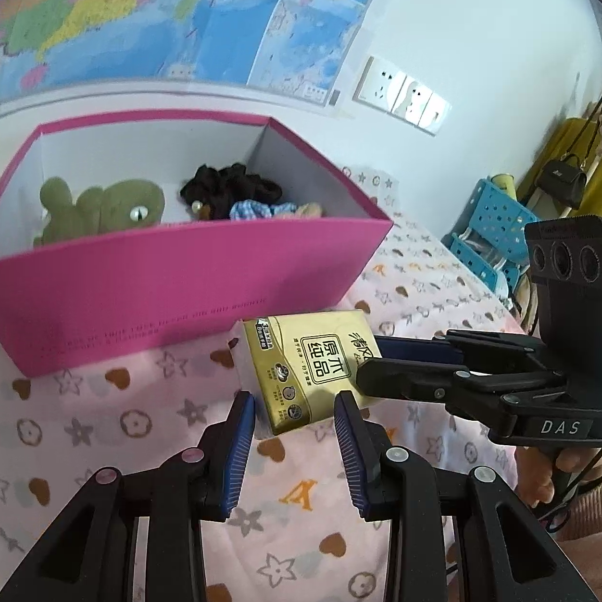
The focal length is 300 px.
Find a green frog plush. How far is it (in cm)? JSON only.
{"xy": [132, 203], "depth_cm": 21.1}
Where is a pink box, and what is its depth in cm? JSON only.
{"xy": [90, 298], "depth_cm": 13.3}
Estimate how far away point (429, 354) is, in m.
0.16
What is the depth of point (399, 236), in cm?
46.3
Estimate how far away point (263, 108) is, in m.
0.33
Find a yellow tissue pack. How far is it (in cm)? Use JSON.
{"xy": [293, 361], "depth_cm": 12.7}
